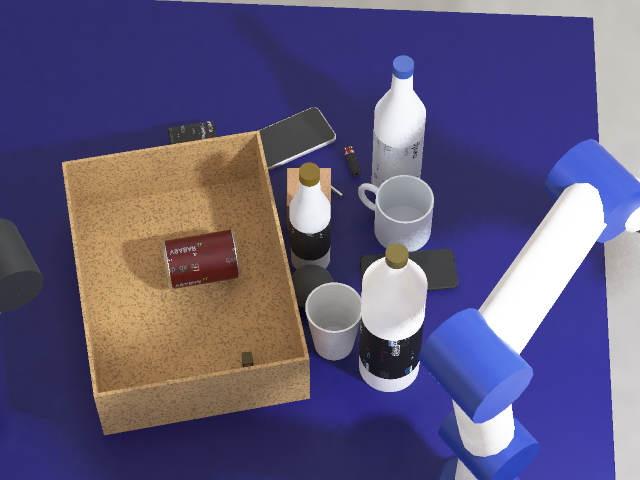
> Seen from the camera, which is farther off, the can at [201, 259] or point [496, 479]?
the can at [201, 259]
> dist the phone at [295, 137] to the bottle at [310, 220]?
~0.9 ft
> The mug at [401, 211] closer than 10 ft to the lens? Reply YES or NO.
YES
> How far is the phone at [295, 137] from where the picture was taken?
~8.4 ft
